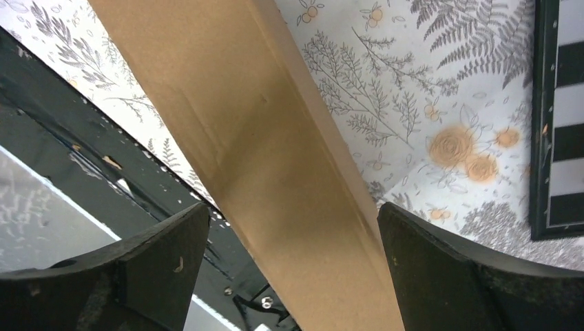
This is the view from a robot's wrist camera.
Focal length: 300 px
How far sideways must you move the gripper to be aligned with the black-and-white checkered board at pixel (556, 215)?
A: left: 26.9 cm
B: right: 26.9 cm
B
Question for the scene: gripper goes 20 cm ahead in its facing direction — is the black-and-white checkered board still beyond it?
A: No
B: Yes
A
